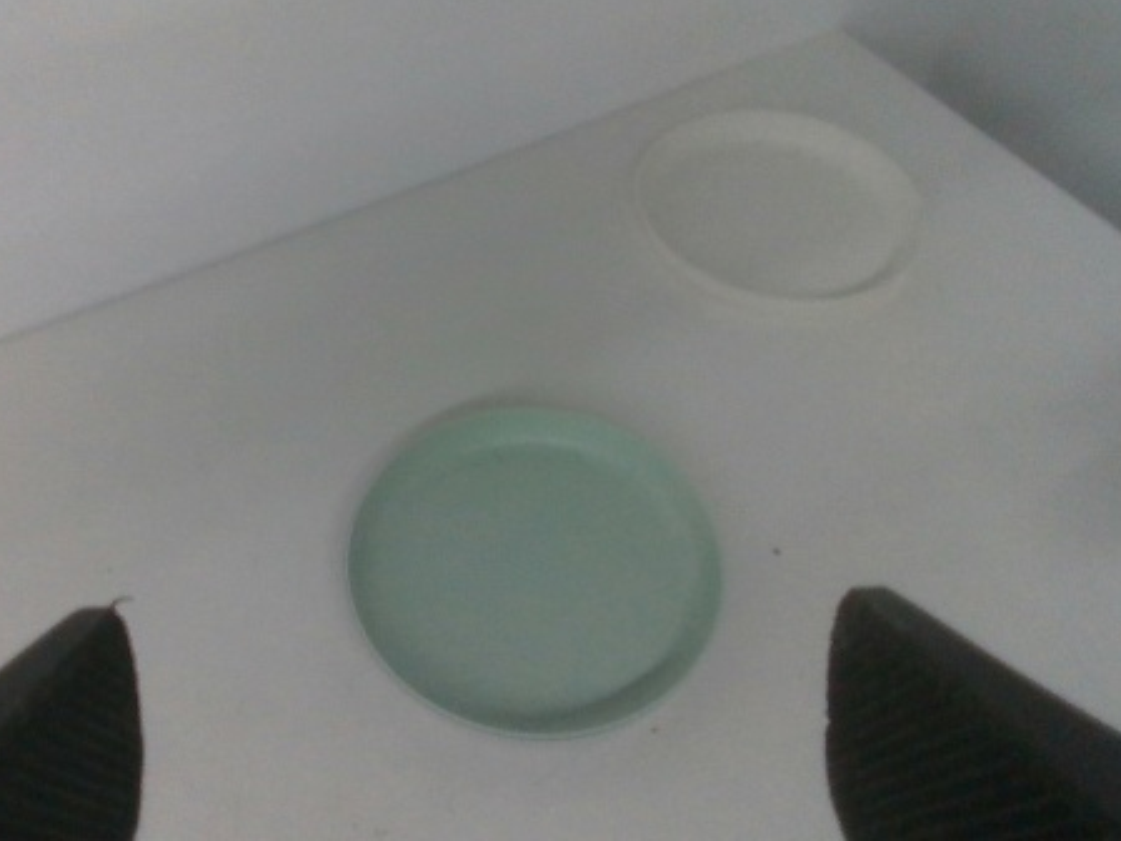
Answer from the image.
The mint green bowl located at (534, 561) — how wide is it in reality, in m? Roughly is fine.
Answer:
0.19 meters
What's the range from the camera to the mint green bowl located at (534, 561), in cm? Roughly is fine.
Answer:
59 centimeters
